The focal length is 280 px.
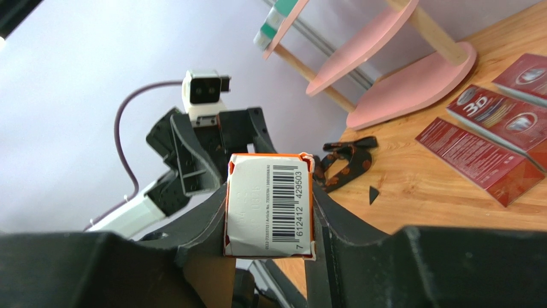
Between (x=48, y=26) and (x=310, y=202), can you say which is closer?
(x=310, y=202)

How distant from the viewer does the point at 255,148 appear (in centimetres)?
36.4

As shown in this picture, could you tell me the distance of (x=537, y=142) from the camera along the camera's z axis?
1.028ft

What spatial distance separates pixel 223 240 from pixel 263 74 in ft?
2.873

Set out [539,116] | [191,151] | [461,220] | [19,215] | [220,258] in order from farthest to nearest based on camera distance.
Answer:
[19,215] → [461,220] → [539,116] → [191,151] → [220,258]

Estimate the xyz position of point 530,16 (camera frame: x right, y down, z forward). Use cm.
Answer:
(48.5, -25.3, 51.0)

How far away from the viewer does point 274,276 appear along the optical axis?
73.2cm

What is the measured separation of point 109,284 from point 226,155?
0.329 meters

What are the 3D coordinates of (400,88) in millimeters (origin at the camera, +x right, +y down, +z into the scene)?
(341, -169, 715)

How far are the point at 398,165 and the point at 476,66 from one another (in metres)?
0.252

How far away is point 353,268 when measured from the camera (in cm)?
5.1

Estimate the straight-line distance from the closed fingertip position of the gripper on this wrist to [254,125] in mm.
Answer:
223

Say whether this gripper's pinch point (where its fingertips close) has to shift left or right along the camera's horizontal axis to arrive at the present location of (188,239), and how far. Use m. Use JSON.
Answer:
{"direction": "left", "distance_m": 0.020}

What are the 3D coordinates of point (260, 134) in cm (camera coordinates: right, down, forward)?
(-1.2, -2.3, 35.7)

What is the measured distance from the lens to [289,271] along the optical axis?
673 millimetres

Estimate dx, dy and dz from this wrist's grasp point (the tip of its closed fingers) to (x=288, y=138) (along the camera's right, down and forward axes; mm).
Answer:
(64, -65, 791)

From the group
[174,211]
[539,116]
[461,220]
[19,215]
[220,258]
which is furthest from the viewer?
[19,215]

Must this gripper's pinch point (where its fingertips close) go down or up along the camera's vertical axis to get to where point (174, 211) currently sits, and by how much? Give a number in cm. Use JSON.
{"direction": "down", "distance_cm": 7.9}

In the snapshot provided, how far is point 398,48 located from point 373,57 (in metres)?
0.097

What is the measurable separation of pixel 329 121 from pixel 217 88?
67.2cm

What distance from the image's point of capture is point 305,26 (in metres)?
0.946

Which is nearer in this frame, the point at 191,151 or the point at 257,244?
the point at 257,244

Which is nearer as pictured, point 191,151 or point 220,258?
point 220,258

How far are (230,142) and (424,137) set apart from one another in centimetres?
35.2

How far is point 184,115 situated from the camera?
1.108 feet

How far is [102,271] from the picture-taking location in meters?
0.036

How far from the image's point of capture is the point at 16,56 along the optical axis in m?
0.736
